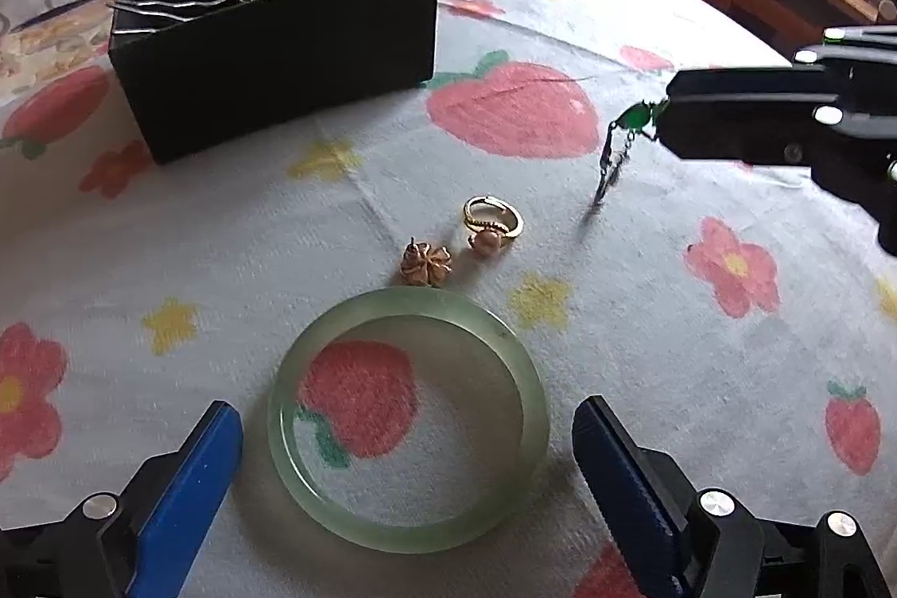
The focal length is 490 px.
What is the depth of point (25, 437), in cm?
11.2
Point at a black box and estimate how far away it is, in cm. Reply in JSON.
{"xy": [275, 28], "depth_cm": 15.7}
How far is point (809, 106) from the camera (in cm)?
8.2
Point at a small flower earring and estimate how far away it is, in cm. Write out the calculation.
Location: (426, 263)
Edges: (401, 262), (450, 267)
Apparent span = sqrt((450 - 401)**2 + (267 - 262)**2) = 49 px
True span ~ 1.5 cm
Distance from the camera = focal length * true span / apparent span = 490 * 1.5 / 49 = 15.0 cm
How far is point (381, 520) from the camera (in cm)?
10.8
